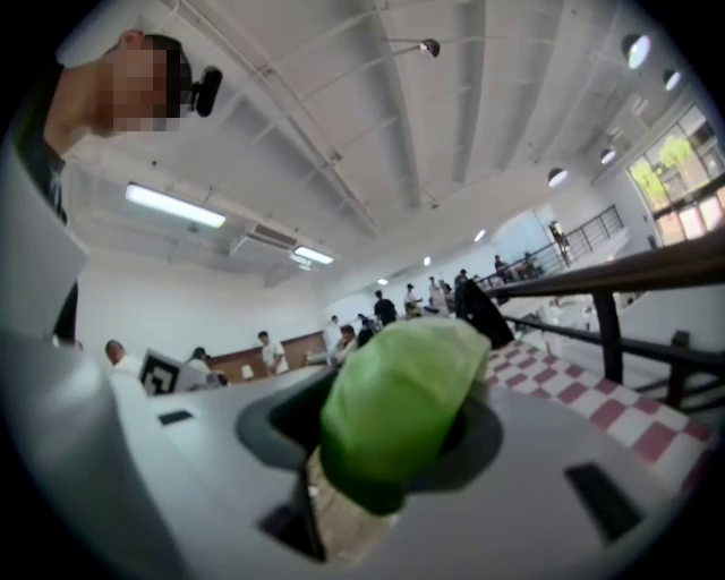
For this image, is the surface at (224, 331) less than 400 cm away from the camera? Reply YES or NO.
YES.
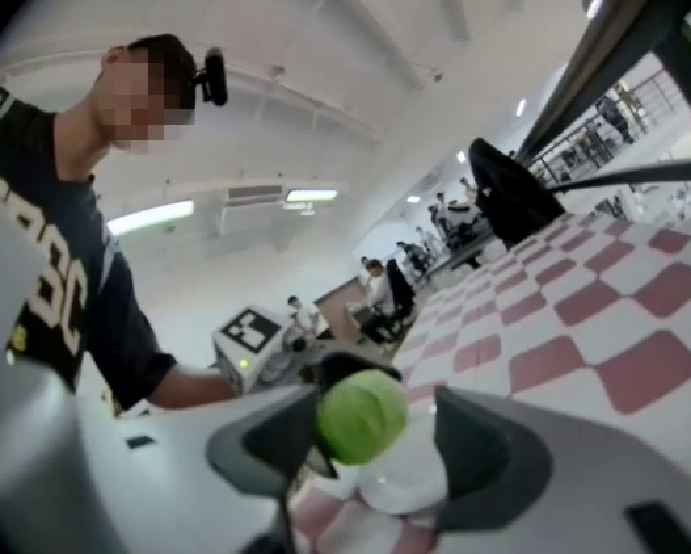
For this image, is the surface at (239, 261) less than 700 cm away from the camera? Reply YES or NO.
YES.
